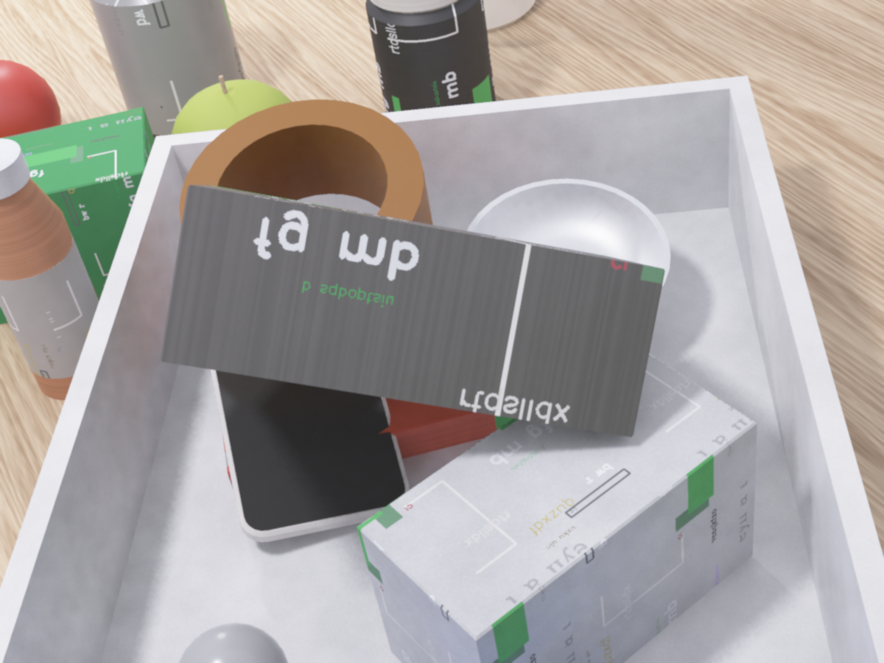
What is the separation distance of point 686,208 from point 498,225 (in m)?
0.116

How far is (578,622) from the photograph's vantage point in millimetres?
447

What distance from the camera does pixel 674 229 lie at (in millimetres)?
671

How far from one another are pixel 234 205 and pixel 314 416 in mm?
155

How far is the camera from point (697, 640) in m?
0.487

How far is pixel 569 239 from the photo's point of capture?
0.628m

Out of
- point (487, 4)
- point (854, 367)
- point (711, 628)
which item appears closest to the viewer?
point (711, 628)

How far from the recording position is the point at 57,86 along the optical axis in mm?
882

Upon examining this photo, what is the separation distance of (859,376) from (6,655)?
37.3 centimetres

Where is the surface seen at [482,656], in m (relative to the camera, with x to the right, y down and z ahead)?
(0.013, 0.104, 0.417)

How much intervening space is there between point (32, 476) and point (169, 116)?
276mm

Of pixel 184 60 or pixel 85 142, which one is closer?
pixel 85 142

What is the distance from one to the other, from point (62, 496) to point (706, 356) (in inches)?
11.42

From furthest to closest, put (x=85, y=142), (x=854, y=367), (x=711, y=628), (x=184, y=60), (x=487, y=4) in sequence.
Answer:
(x=487, y=4), (x=184, y=60), (x=85, y=142), (x=854, y=367), (x=711, y=628)

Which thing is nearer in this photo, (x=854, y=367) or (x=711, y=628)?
(x=711, y=628)

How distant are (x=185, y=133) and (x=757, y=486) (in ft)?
1.107

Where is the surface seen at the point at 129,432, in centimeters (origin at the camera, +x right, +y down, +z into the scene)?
(-13.7, 4.4, 56.9)

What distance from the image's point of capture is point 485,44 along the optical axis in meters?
0.745

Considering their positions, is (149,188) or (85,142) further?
(85,142)

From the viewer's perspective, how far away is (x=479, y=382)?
44.9cm

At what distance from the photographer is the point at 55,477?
49.5cm

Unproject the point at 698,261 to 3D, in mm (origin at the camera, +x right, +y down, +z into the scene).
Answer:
(128, -35, 650)

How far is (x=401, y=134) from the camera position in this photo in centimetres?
57.6
